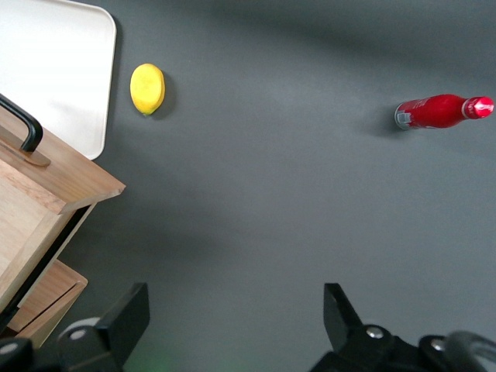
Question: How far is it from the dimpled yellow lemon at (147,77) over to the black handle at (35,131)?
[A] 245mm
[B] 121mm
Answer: A

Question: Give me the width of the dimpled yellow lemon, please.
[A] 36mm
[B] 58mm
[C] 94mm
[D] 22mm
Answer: B

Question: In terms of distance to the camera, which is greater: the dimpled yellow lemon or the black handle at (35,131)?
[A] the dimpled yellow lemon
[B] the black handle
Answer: A

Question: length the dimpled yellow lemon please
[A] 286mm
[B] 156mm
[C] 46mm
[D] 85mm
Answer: D

